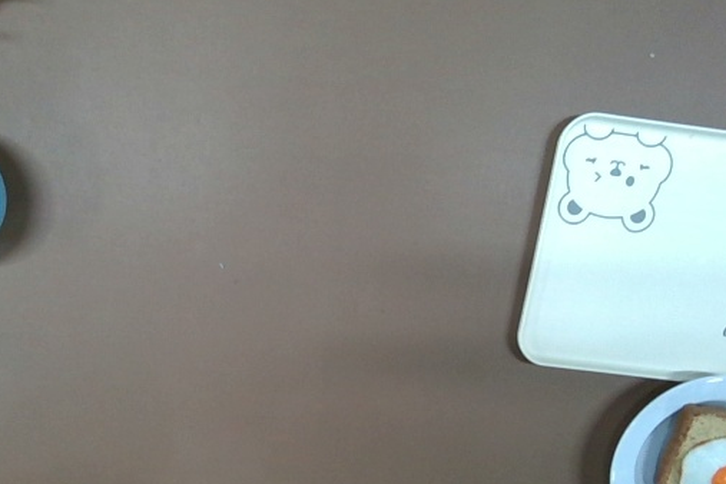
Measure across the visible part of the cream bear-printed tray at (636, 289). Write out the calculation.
Actual size ≈ 26.9 cm
Edges: (629, 373), (657, 122)
Size in pixels = √((657 - 629)² + (373 - 122)²) = 253 px
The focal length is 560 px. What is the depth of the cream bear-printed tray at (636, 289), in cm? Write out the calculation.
Distance = focal length · actual size / size in pixels = 560 · 26.9 / 253 = 59.5 cm
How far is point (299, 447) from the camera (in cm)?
63.4
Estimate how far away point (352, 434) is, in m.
0.632
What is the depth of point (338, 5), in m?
0.544
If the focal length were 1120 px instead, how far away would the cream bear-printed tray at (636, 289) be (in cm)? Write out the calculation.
Distance = focal length · actual size / size in pixels = 1120 · 26.9 / 253 = 119.1 cm
